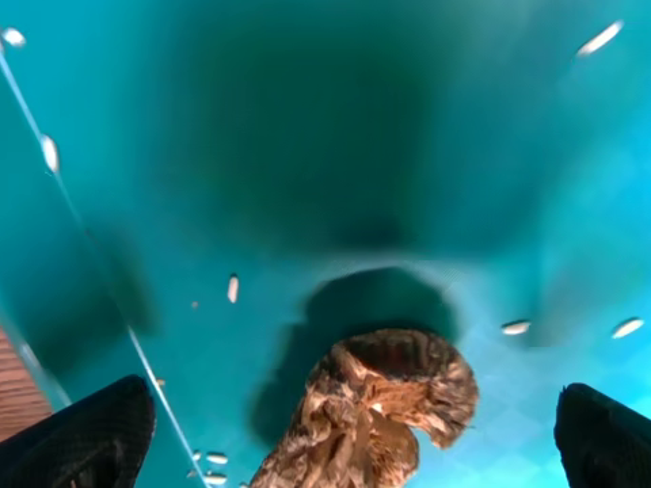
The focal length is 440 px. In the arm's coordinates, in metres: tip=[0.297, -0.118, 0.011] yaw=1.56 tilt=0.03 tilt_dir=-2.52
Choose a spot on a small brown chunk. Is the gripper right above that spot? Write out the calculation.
Small brown chunk: pixel (389, 387)
Spot straight below the gripper: (353, 395)
Error right in the picture ≈ 0.009 m
Error up in the picture ≈ 0.000 m
Picture right, in the arm's axes = (cos(yaw), sin(yaw)) = (cos(1.56), sin(1.56)) = (0.011, 1.000)
Picture up, in the arm's axes = (-sin(yaw), cos(yaw)) = (-1.000, 0.011)
Move = error right × picture right + error up × picture up = 0.009 × (0.011, 1.000) + 0.000 × (-1.000, 0.011) = (0.000, 0.009) m
Goal = tip + move = (0.297, -0.118) + (0.000, 0.009) = (0.297, -0.109) m
Distance to move = √(0.000² + 0.009²) = 0.009 m
Lined up (within 0.02 m)? 0.009 < 0.02, so yes
